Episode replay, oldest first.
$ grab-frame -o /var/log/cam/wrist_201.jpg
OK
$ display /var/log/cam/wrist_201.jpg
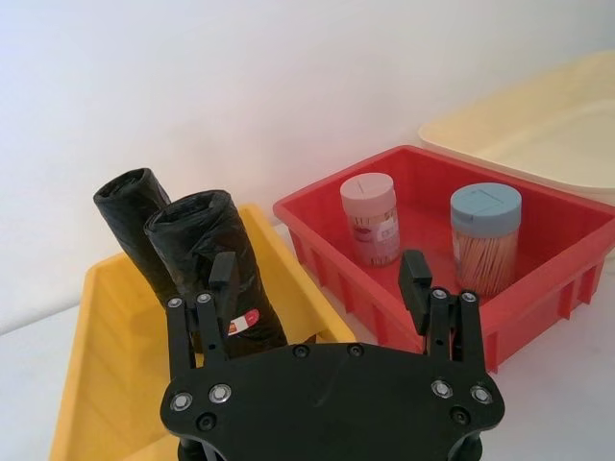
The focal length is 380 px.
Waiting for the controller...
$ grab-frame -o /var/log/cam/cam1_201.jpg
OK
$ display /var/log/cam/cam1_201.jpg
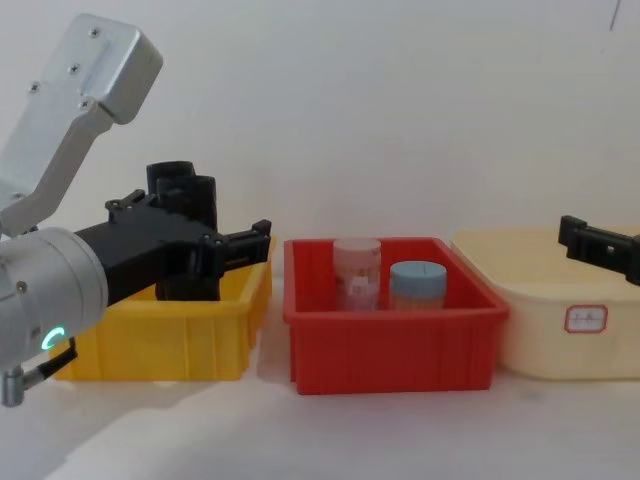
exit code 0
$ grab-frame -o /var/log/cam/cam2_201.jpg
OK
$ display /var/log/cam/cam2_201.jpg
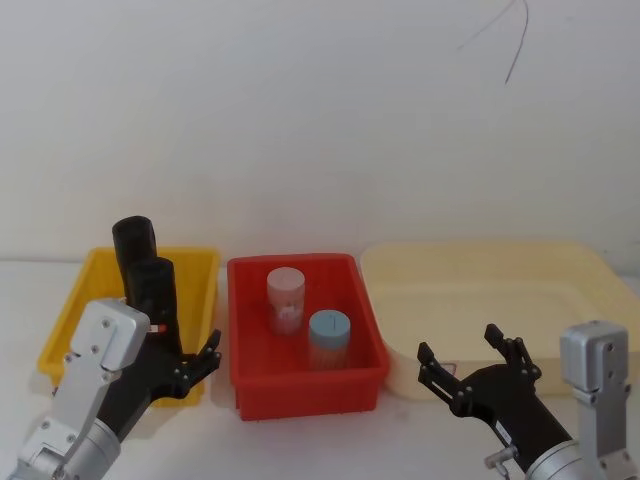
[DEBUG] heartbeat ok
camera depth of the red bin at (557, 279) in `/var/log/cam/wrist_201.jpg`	238 millimetres
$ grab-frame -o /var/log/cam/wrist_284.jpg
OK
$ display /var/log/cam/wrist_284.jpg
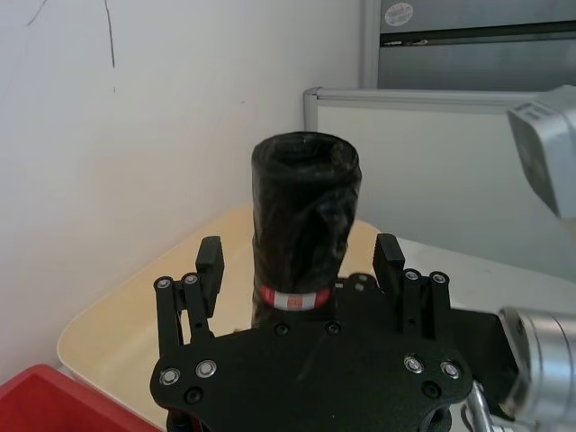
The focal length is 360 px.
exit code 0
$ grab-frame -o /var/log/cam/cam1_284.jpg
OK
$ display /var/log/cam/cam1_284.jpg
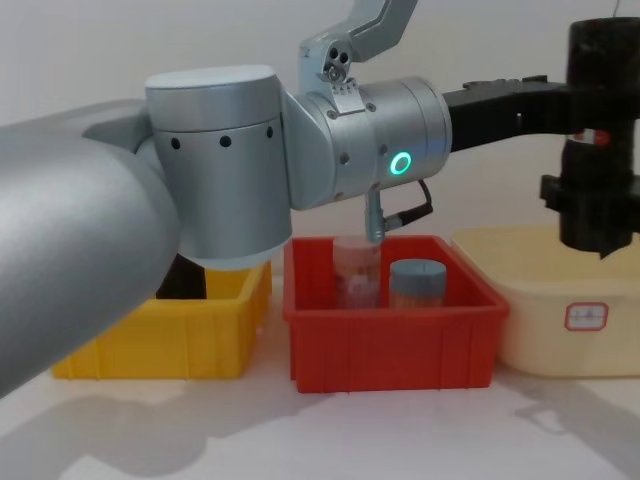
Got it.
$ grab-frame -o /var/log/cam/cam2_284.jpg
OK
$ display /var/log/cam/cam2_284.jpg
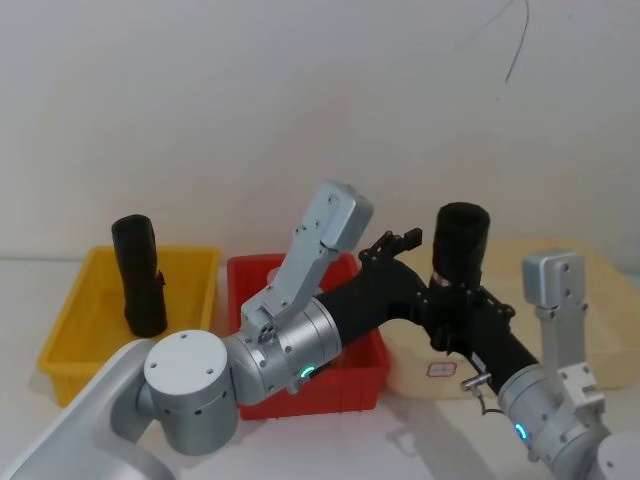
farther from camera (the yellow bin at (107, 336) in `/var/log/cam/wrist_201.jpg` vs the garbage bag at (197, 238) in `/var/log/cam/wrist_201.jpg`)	the yellow bin
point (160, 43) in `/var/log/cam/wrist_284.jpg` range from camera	447 millimetres
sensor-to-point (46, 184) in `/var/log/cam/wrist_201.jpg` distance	380 millimetres
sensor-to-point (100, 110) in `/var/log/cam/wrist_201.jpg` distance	363 millimetres
